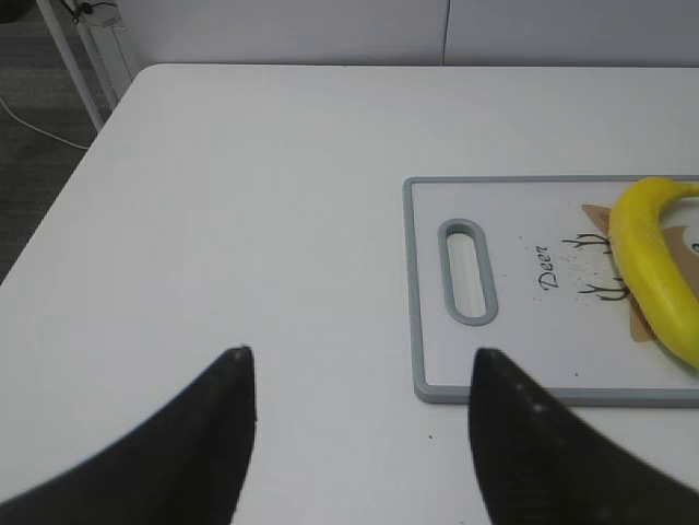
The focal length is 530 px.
1. Identify whichever of point 84,248 and point 103,86 lies farther from the camera.
point 103,86
2. Is point 554,413 or is point 243,506 the farther one from the camera?
point 243,506
3. Distance, point 103,86 to point 243,506? [cm]
133.1
